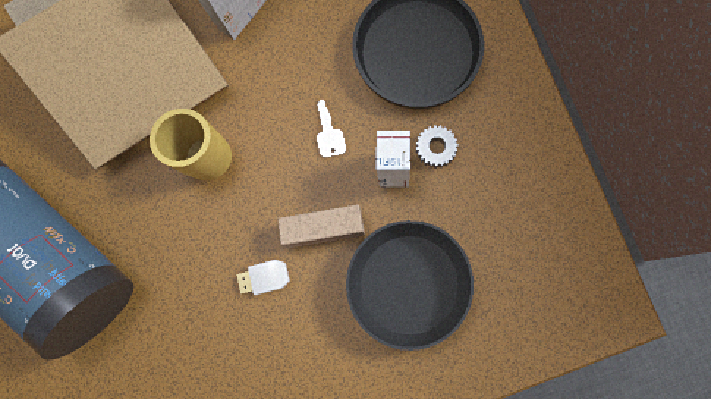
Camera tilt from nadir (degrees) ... 11
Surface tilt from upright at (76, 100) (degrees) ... 66
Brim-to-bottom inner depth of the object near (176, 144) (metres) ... 0.05
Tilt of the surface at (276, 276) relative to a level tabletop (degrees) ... 4
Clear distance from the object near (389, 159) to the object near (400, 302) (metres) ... 0.03
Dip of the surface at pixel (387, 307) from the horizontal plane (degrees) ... 0
